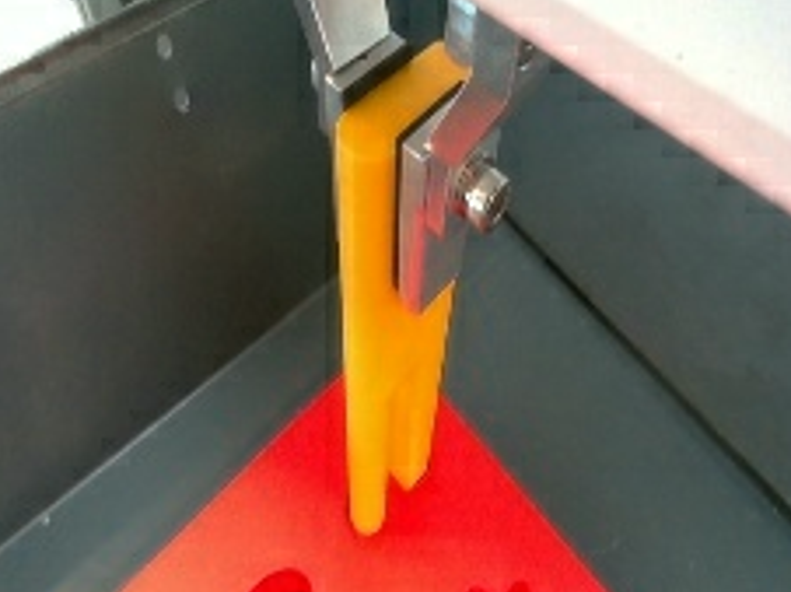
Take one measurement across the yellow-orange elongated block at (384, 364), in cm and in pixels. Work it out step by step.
Real size ≈ 14.6 cm
Opposite edges: (375, 531), (402, 66)
Size in pixels = √((402 - 375)² + (531 - 66)²) = 466 px
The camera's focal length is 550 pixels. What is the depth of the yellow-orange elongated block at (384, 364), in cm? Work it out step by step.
Depth = focal length · real size / size in pixels = 550 · 14.6 / 466 = 17.2 cm
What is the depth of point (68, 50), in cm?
22.2
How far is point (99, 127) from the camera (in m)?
0.238
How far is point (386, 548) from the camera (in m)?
0.232
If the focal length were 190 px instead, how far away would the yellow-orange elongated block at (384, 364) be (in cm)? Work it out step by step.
Depth = focal length · real size / size in pixels = 190 · 14.6 / 466 = 6.0 cm
